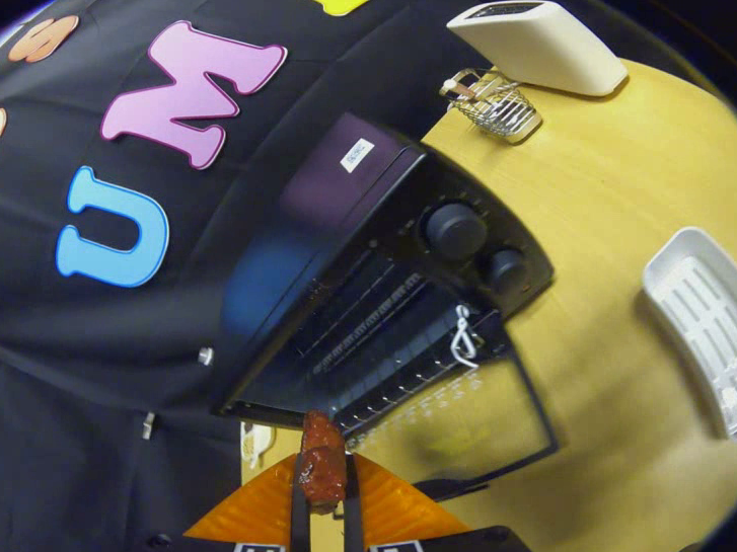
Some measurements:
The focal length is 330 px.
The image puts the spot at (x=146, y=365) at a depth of 80.6 cm.
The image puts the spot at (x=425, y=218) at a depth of 18.8 cm.
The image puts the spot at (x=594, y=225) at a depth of 26.8 cm.
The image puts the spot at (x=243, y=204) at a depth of 66.3 cm.
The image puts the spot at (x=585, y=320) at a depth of 24.5 cm.
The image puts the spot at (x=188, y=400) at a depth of 86.0 cm.
